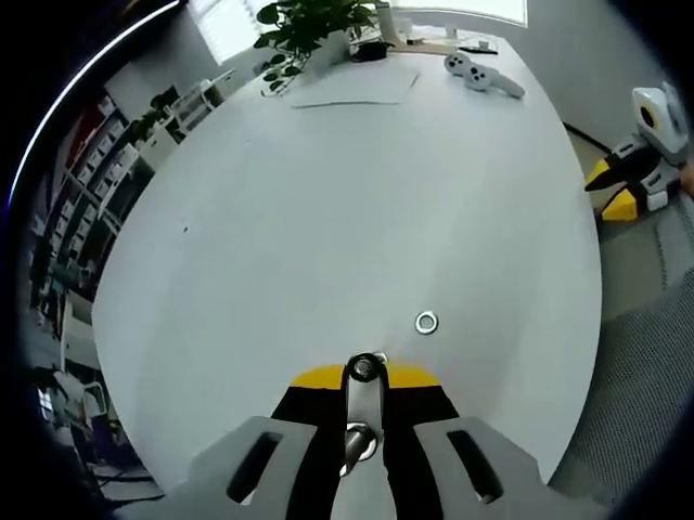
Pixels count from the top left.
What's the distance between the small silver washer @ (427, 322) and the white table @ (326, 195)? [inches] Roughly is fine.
7 in
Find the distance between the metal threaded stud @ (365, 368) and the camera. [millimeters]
122 mm
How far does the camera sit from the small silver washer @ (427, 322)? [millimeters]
180 mm
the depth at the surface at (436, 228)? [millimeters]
214 mm
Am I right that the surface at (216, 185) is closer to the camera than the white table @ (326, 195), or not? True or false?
false
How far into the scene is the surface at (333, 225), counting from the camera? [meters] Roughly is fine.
0.24 m
